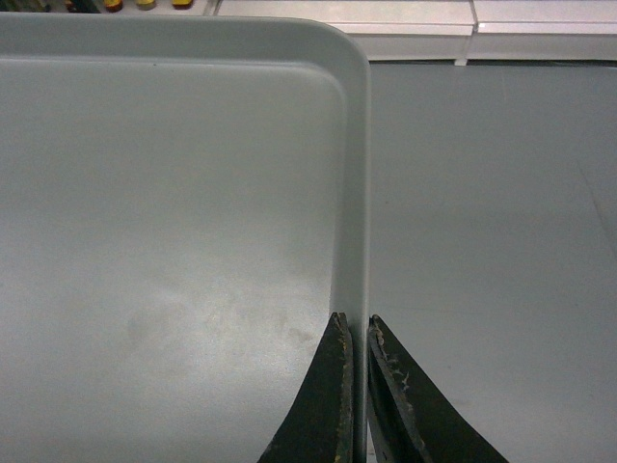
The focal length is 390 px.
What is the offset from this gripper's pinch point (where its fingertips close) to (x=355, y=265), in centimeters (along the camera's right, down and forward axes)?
(0.2, -1.5, 0.5)

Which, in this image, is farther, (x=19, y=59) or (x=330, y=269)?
(x=19, y=59)

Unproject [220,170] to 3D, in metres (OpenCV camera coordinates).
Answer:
(-0.033, -0.024, 0.135)

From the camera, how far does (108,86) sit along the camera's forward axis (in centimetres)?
15.4

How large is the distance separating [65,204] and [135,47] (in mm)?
73

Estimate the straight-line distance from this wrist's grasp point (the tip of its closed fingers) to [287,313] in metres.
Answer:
0.02

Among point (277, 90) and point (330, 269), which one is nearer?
point (330, 269)

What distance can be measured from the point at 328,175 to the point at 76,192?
8.5 centimetres

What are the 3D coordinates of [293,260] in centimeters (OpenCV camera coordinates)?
(-0.7, 0.7, 11.7)

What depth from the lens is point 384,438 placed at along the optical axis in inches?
2.89

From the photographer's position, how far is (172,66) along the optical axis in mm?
159

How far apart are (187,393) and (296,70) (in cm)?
12.4

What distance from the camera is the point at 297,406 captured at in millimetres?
68

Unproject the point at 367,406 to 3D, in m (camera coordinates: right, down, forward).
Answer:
(0.011, 0.037, 0.084)

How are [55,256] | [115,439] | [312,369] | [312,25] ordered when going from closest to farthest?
[312,369]
[115,439]
[55,256]
[312,25]

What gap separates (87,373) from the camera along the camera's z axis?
0.337 ft

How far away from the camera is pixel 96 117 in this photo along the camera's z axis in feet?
0.48

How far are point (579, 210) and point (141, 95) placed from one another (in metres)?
1.19

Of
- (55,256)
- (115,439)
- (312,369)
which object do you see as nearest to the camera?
(312,369)

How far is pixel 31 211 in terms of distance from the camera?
5.00 inches

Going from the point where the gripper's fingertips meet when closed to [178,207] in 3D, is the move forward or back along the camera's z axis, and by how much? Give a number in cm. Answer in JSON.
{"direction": "forward", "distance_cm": 2.6}

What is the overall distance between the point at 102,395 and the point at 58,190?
72 millimetres

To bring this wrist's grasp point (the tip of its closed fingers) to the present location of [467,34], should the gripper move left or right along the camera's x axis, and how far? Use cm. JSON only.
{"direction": "right", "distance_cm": 49.7}

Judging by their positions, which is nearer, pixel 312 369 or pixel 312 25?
pixel 312 369

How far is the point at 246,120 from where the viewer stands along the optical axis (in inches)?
5.76

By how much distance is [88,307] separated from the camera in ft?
0.36

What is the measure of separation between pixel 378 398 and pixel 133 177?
108mm
